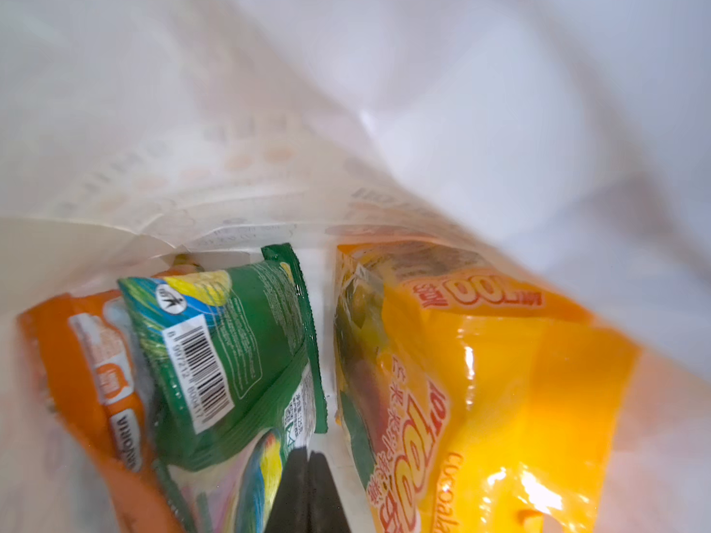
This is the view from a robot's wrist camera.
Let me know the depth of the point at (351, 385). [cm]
16.4
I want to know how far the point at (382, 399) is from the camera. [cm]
12.9
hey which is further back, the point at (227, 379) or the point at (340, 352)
point at (340, 352)
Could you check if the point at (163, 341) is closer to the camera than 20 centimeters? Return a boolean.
true
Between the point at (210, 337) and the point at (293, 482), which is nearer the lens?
point at (293, 482)
